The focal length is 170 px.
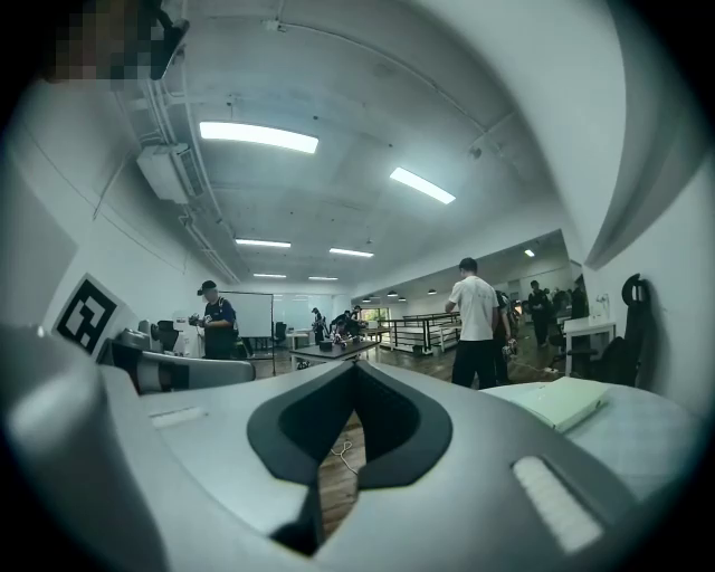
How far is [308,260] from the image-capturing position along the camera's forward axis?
605.3 cm

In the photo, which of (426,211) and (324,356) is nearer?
(324,356)

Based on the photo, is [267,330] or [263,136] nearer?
[263,136]

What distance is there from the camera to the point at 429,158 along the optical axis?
210.4 centimetres

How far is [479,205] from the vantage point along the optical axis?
9.717 ft

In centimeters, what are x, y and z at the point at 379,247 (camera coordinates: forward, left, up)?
(537.1, -65.2, 111.0)

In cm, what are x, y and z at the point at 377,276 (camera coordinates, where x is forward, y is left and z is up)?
(640.9, -68.5, 19.9)

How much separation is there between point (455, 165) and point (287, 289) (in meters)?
6.014

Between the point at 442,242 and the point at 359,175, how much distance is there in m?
2.614

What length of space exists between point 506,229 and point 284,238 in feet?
17.718

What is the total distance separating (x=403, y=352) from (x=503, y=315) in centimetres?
334.0

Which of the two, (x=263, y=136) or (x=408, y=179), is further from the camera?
(x=408, y=179)

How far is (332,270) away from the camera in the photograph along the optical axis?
243.38 inches

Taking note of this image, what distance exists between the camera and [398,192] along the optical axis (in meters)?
2.945

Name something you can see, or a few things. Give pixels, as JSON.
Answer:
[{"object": "pale green case", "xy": [560, 399]}]

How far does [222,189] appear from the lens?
93.13 inches

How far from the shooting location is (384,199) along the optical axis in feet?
10.318

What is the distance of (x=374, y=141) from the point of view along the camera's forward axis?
189.1 centimetres
